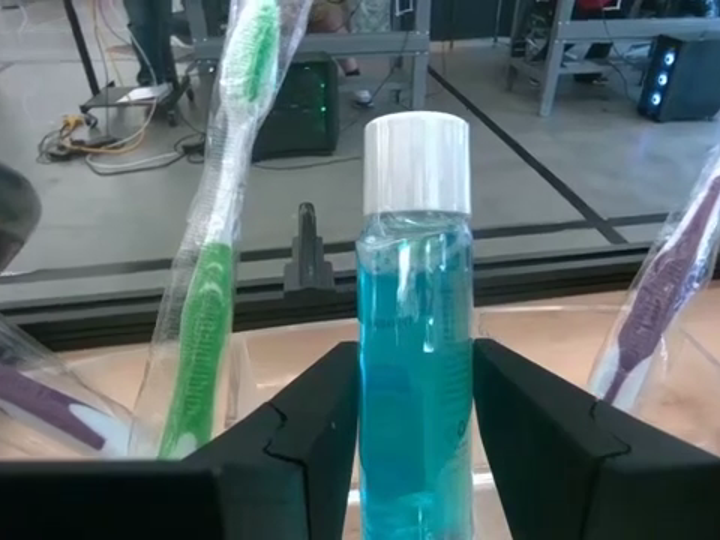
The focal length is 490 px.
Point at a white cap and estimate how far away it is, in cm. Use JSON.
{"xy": [417, 141], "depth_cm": 9.6}
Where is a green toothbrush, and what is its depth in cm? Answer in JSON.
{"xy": [249, 60], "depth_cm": 12.2}
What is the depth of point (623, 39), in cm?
315.5
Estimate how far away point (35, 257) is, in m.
1.979
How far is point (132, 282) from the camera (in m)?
1.834
